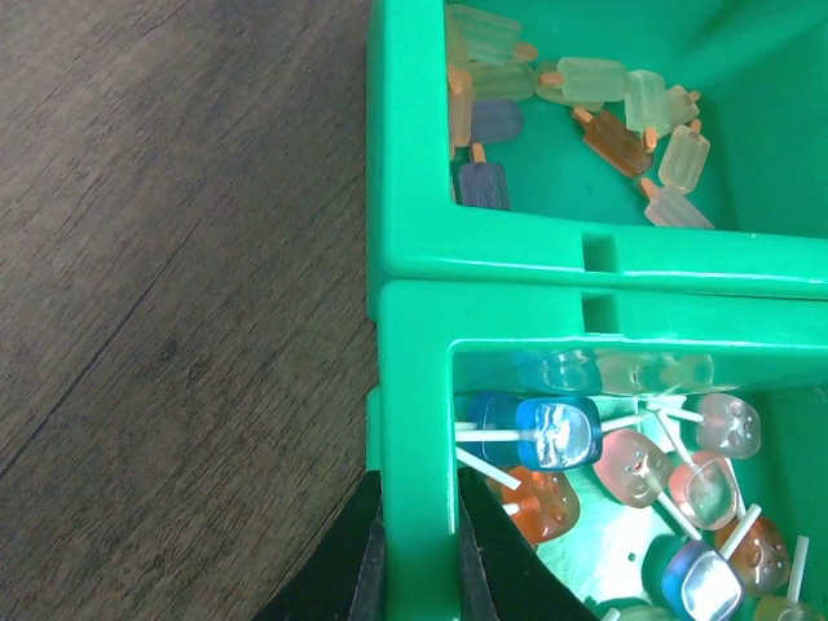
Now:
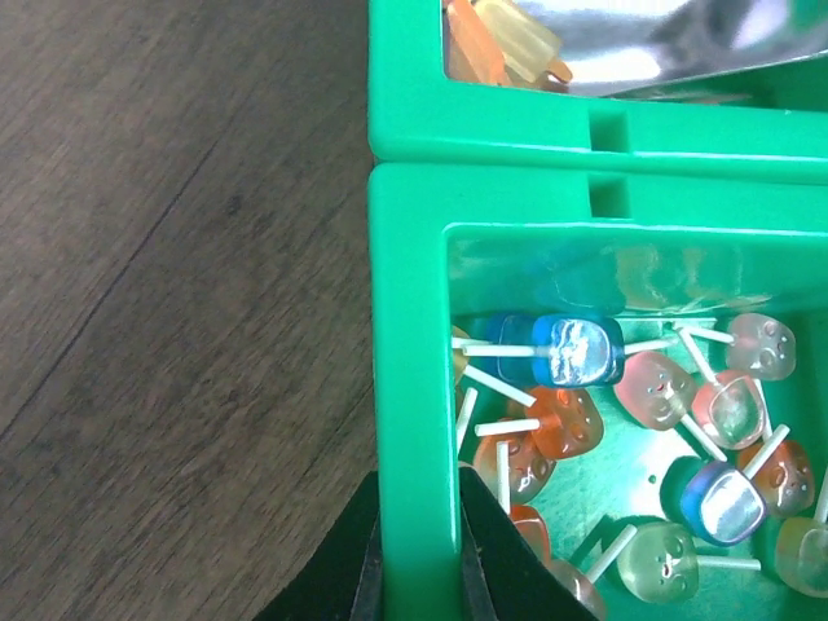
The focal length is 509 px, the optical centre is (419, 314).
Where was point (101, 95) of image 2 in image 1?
[31, 234]
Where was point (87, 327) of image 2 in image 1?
out of view
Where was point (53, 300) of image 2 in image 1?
out of view
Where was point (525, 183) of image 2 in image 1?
moved
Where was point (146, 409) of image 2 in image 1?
[57, 584]
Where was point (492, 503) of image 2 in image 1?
on the gripper
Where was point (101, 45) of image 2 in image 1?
[35, 182]
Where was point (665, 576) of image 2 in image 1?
out of view
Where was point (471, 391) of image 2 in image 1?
hidden
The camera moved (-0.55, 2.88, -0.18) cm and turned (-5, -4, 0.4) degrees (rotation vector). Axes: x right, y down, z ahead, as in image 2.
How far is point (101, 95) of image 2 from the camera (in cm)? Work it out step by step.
Same point in image 1: (31, 234)
Lens distortion: small
Without the rotation = (31, 234) rotated by (5, 4, -0.4) degrees = (78, 195)
Shift in y = 195 − 95 = 100 px
Pixels from centre = 195 − 314 = -119 px
Depth = (focal length × move down − pixels from centre × move ahead) ÷ shift = (509 × 2.88 − (-119) × (-0.18)) ÷ 100 = (1465.92 − 21.42) ÷ 100 = 1444.5 ÷ 100 = 14.4 cm
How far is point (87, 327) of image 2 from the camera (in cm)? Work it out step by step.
Same point in image 1: out of view, so can't triangulate
Estimated depth ≈ 13.1 cm
